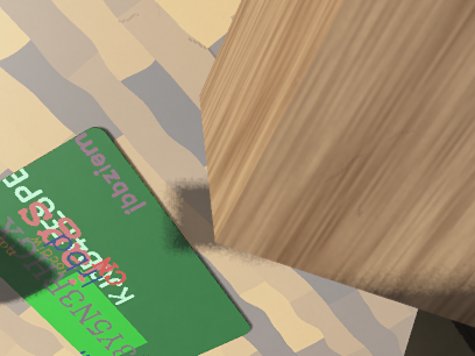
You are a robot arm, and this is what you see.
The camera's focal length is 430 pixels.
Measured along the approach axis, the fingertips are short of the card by 4.0 cm.
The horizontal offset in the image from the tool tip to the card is 2.7 cm left.
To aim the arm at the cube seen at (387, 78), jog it 2.1 cm right and 5.6 cm up.
